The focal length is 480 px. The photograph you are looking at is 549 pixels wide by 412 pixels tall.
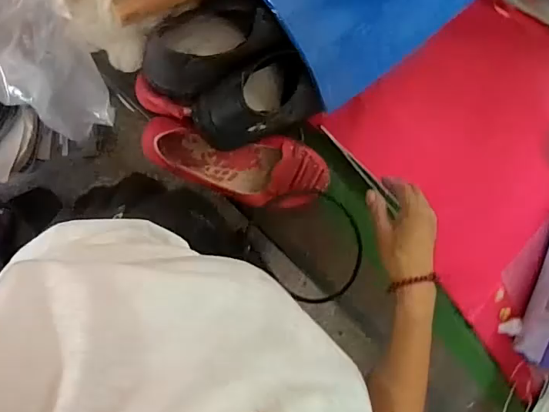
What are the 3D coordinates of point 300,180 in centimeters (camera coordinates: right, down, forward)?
(3.1, -3.0, 57.3)

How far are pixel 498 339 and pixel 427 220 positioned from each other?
0.483 meters

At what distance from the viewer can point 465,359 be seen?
76.9 cm

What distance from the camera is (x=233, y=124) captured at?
0.517m

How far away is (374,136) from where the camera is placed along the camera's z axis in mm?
691

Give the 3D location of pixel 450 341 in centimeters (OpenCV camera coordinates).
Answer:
(30.3, 22.8, 73.7)

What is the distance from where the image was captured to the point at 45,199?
99.4cm

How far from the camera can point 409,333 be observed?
1.506 feet

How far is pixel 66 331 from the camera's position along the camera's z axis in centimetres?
15.6

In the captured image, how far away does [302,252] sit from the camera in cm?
61.6

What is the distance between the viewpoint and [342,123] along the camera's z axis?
0.668 meters

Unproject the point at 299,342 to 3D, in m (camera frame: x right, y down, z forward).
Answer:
(0.019, 0.085, 0.290)

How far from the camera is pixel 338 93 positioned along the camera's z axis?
0.534 meters
